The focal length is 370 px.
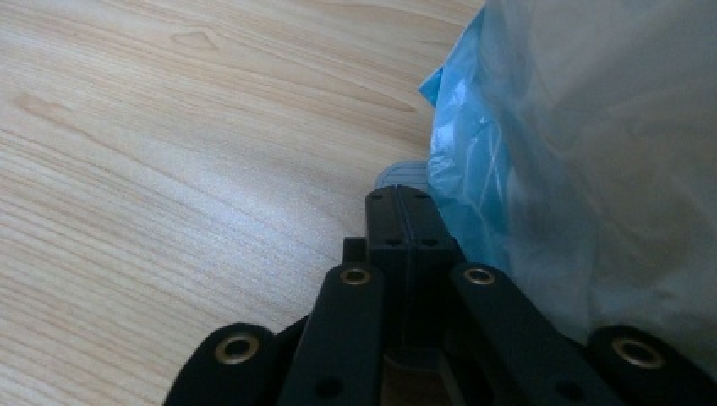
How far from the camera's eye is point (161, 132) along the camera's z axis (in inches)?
5.41

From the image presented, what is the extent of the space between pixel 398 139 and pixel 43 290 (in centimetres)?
12.6

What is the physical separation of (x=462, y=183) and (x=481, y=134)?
0.063 ft

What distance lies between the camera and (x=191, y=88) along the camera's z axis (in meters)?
0.150

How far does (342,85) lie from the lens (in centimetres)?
16.0

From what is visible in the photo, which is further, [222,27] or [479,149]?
[222,27]

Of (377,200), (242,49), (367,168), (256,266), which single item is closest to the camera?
(377,200)

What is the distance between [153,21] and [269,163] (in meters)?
0.097

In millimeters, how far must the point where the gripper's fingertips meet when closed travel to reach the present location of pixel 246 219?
48

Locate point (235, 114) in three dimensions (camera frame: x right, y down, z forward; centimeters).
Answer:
(-4.8, -3.5, 14.6)

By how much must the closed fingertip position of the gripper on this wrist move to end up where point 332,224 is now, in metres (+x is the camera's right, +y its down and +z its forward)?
(-0.018, 0.001, 0.015)

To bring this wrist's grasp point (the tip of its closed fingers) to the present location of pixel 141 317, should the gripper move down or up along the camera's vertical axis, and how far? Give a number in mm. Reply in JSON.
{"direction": "down", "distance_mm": 27}

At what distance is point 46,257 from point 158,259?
0.032 m

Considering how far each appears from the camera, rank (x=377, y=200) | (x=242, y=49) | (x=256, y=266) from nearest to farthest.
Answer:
(x=377, y=200) < (x=256, y=266) < (x=242, y=49)

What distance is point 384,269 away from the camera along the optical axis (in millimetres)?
76

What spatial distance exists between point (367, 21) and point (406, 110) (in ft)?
0.200

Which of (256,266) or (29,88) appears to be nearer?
(256,266)

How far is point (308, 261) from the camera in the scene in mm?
119

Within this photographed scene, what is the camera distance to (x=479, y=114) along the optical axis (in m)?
0.096

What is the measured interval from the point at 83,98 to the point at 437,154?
0.138 metres

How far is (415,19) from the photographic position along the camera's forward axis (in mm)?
189

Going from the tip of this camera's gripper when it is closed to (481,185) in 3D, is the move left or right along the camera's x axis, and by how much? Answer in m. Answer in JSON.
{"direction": "right", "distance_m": 0.021}

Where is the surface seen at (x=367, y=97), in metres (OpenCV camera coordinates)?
(0.004, -0.045, 0.158)

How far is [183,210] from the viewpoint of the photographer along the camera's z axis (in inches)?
4.84

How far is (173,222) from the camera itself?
0.121m

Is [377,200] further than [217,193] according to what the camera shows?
No

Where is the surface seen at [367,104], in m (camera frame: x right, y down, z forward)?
(0.004, -0.042, 0.156)
